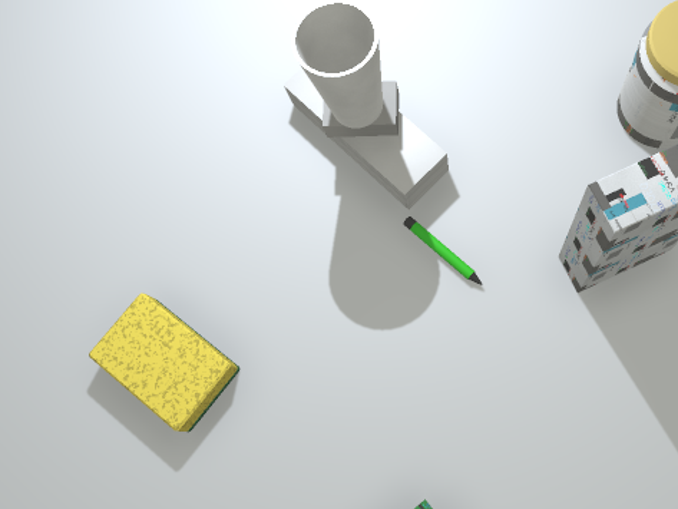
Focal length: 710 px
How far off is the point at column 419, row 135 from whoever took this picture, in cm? 63.1 cm
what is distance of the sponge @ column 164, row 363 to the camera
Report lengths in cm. 62.7 cm
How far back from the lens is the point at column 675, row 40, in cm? 52.2 cm
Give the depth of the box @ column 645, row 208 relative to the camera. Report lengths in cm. 43.8 cm
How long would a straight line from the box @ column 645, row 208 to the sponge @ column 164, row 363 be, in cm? 41.3 cm
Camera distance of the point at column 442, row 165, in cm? 63.5 cm
